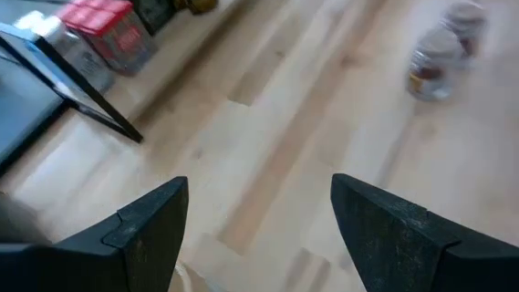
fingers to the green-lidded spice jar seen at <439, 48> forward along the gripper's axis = 18.1 cm
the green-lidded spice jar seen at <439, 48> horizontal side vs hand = right
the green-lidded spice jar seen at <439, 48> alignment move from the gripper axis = 18.0 cm right, 4.0 cm up
